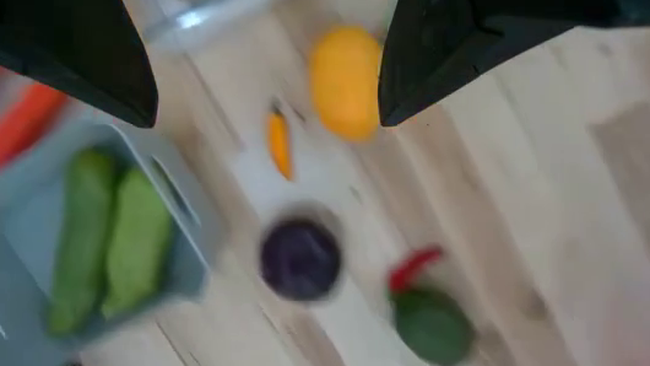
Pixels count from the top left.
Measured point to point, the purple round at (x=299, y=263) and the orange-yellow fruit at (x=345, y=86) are 126 mm apart.
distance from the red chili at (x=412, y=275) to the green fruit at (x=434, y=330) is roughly 48 mm
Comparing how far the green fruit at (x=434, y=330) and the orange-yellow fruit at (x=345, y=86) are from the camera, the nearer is the orange-yellow fruit.
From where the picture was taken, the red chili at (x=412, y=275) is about 338 mm away.
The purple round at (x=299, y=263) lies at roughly 283 mm from the camera.
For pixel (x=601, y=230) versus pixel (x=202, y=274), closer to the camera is pixel (x=202, y=274).
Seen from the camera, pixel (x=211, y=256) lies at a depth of 277 mm.
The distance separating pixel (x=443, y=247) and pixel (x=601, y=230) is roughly 125 mm.
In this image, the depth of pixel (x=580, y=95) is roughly 312 mm.
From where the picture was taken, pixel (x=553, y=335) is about 348 mm away.
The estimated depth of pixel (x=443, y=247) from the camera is 336 mm.
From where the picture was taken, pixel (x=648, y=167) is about 321 mm away.
